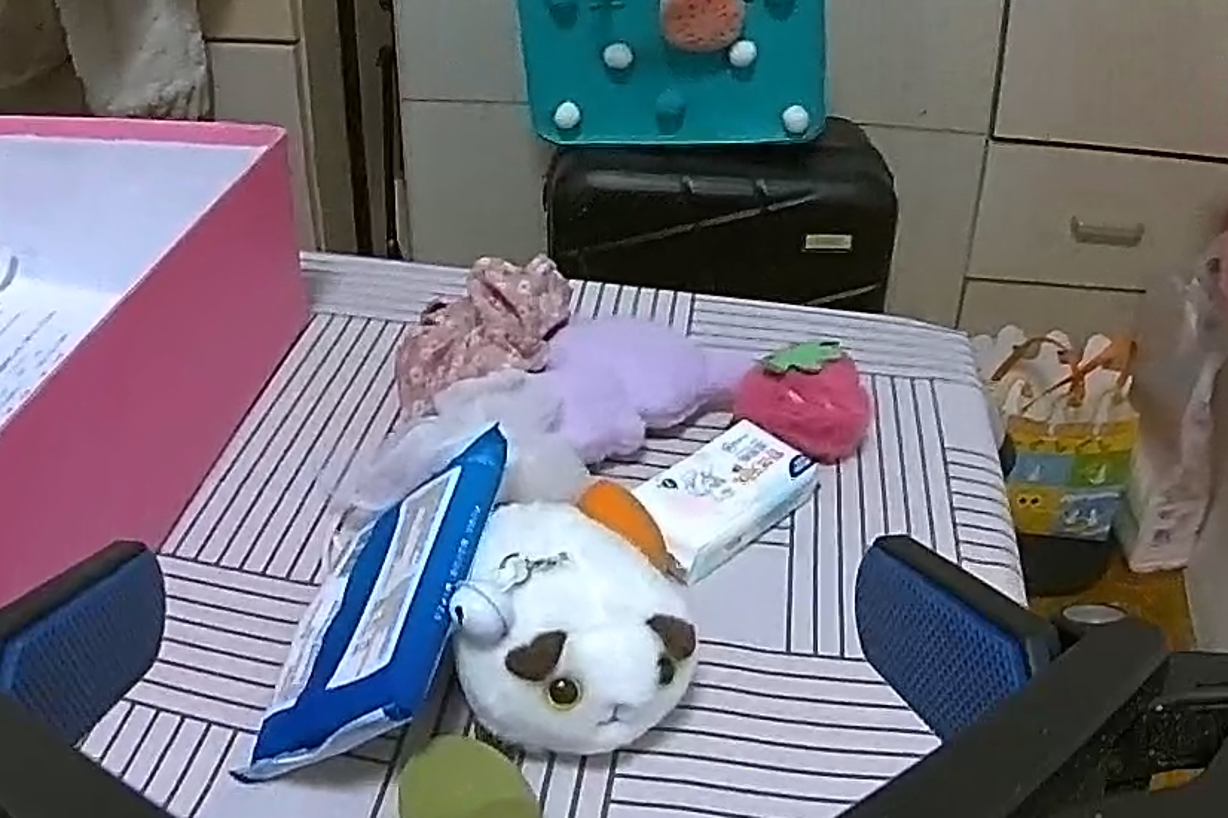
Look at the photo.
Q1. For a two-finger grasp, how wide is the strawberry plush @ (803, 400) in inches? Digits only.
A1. 2.3

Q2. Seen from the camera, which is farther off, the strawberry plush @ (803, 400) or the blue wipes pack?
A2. strawberry plush

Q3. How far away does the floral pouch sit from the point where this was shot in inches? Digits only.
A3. 19.6

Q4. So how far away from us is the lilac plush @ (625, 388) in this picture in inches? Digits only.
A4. 18.8

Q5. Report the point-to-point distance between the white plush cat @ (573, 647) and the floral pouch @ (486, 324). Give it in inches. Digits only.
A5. 8.1

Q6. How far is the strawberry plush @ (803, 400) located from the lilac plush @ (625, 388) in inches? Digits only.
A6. 3.1

